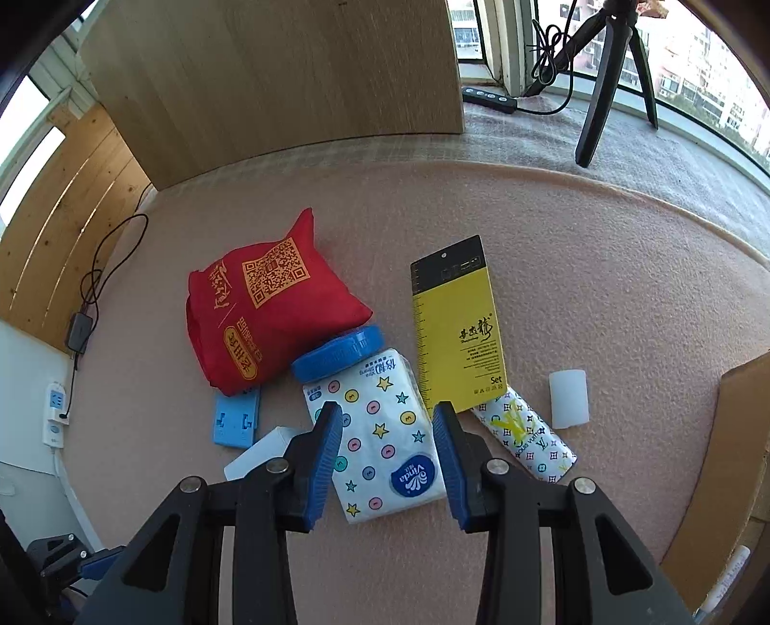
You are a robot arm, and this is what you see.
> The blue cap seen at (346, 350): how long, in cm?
4.9 centimeters
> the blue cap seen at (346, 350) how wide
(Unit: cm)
1.5 centimeters
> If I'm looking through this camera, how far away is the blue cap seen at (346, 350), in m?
0.137 meters
